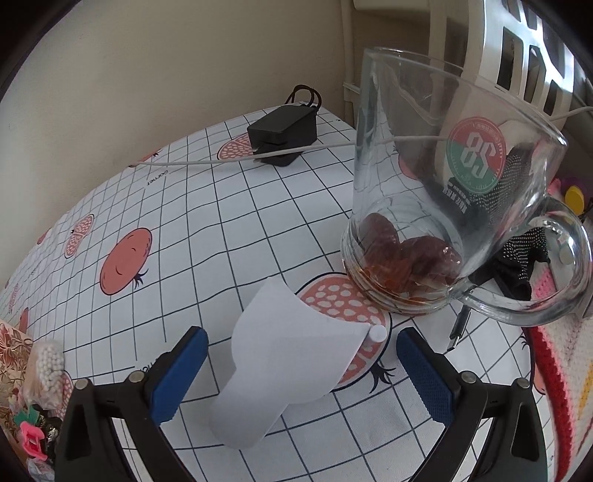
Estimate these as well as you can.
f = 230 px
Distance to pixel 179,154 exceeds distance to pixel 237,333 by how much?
12.1 cm

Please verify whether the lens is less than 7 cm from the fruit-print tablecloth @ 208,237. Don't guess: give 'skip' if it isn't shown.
no

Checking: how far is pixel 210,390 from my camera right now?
10.7 cm

